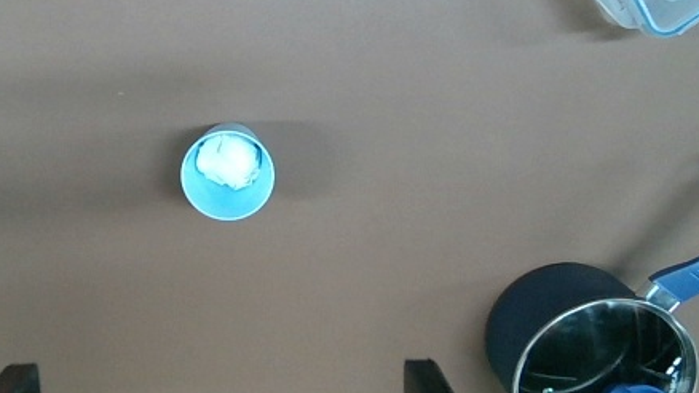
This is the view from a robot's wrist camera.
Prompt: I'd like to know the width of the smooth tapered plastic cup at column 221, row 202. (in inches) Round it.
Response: 3 in.

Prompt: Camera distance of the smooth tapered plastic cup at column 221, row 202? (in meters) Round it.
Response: 0.55 m.

